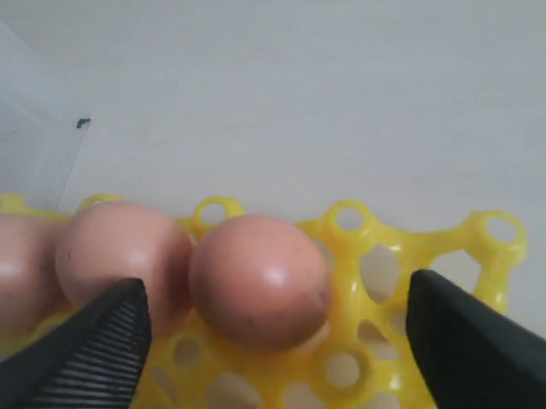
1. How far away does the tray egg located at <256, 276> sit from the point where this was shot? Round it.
Roughly 12 cm.
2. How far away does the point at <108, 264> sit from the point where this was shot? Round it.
Roughly 13 cm.
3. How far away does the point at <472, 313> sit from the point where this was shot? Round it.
Roughly 9 cm.
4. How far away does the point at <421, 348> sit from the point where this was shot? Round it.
Roughly 11 cm.
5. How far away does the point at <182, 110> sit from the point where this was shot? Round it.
Roughly 23 cm.
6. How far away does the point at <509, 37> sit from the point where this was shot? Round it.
Roughly 22 cm.
